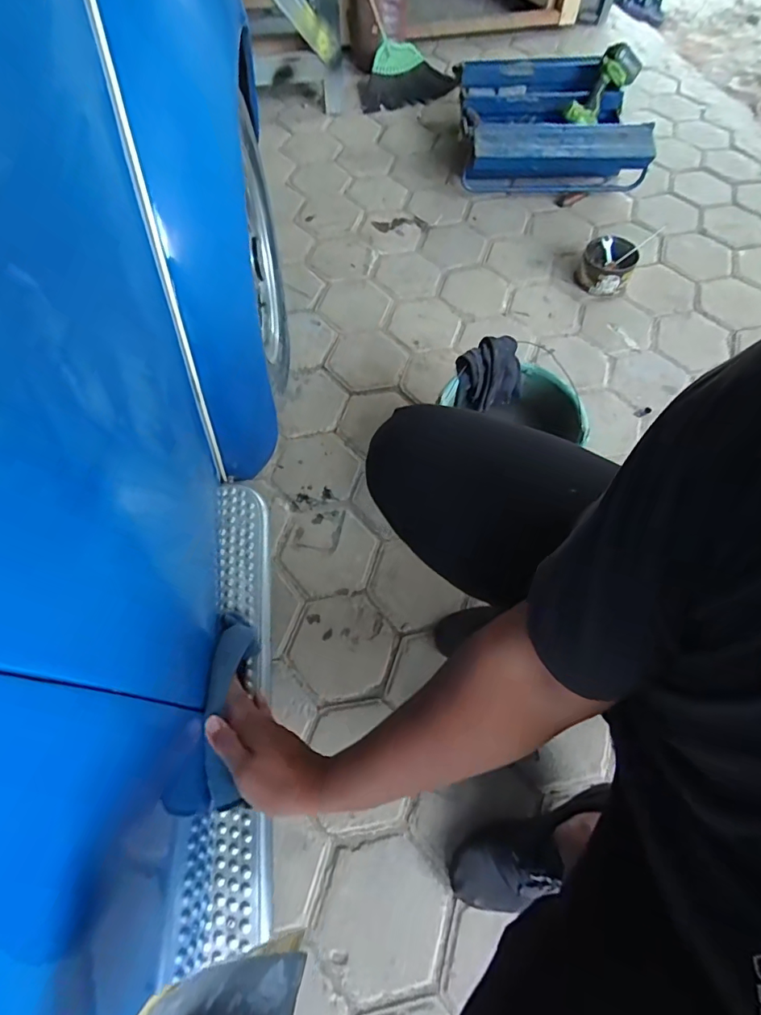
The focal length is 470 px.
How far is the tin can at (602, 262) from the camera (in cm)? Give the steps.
Endpoints: (621, 237), (591, 295)
Physical span ≈ 18.7 cm
Apparent span = sqrt((621 - 591)^2 + (295 - 237)^2) = 65 px
Depth = focal length * physical span / apparent span = 470 * 18.7 / 65 = 135.2 cm
